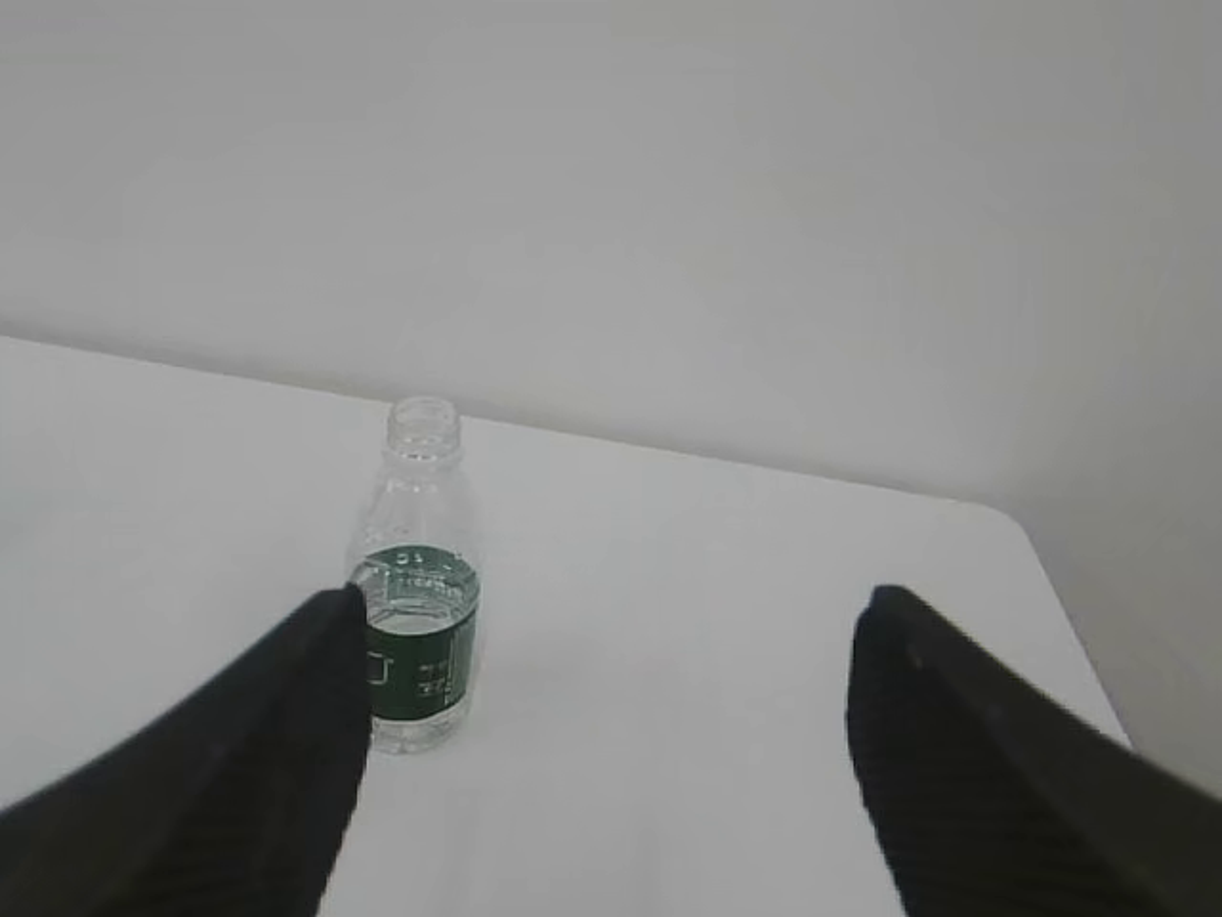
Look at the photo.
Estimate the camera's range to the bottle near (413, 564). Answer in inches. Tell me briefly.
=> The range from the camera to the bottle near (413, 564) is 15.5 in.
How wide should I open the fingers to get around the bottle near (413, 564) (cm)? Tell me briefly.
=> The real width of the bottle near (413, 564) is roughly 5.3 cm.
